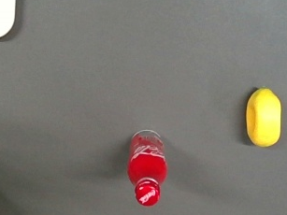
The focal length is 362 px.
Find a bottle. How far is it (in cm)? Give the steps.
Pixel: (147, 165)
Edge pixels: (127, 168), (166, 168)
Span in the image = 166 − 127 = 39 px
Real span ≈ 4.9 cm
Depth = focal length × real span ÷ span in the image = 362 × 4.9 ÷ 39 = 45.5 cm
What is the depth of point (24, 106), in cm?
55.4
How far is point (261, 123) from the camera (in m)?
0.509
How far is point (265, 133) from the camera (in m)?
0.513
